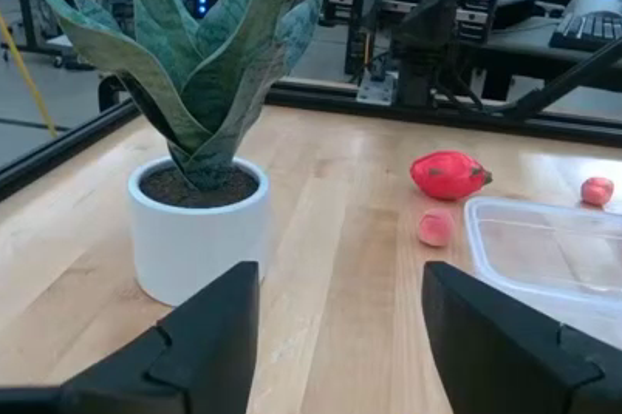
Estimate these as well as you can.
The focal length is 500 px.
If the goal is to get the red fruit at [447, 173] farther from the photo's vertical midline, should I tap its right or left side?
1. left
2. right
1
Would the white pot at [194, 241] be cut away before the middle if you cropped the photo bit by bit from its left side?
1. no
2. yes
2
